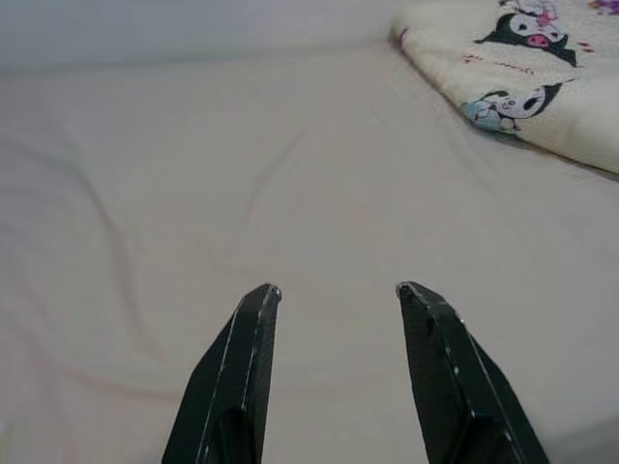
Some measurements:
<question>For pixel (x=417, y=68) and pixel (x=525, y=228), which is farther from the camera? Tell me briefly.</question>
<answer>Pixel (x=417, y=68) is further away.</answer>
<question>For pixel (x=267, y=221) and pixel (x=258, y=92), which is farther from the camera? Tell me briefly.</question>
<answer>Pixel (x=258, y=92) is further away.</answer>
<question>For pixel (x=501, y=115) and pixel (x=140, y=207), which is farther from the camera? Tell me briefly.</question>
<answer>Pixel (x=501, y=115) is further away.</answer>
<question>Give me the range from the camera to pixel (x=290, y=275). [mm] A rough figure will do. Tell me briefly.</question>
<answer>I'd estimate 507mm.</answer>
